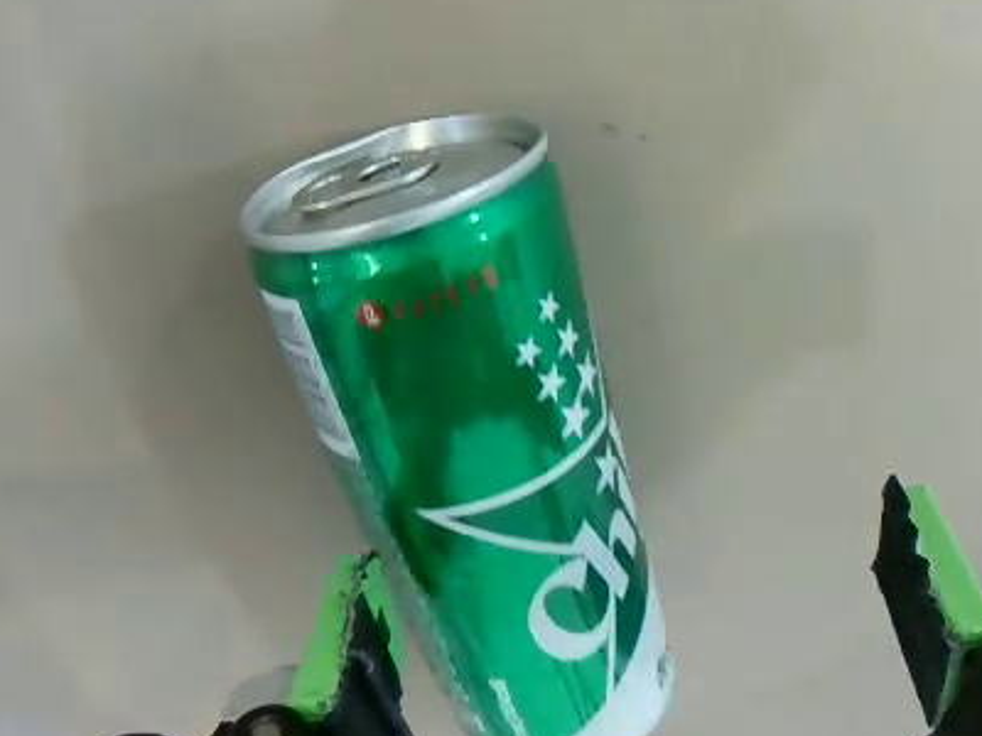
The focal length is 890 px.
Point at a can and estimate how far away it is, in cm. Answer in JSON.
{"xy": [416, 253], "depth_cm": 12.6}
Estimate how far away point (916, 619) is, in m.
0.13
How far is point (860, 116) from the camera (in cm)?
18.7
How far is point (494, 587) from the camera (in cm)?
14.9
